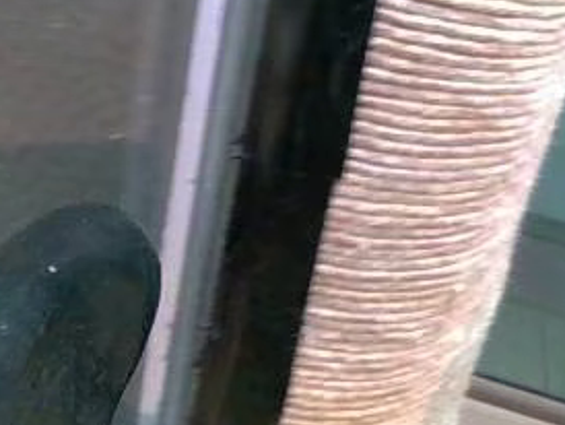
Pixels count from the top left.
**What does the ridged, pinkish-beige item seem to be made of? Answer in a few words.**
Woven or ribbed fabric

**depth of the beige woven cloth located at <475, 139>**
96 mm

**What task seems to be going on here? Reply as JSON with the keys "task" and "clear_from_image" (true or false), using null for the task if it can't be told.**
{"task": null, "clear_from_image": false}

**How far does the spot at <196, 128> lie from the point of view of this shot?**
102 mm

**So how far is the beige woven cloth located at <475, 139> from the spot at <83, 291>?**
47 mm

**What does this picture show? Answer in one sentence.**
A blurry, tilted close-up shows a pinkish-beige ridged, fabric-like strip beside a black band and a pale metallic-looking edge, with a dark rounded shape at the lower left.

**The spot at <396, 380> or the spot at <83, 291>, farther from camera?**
the spot at <396, 380>

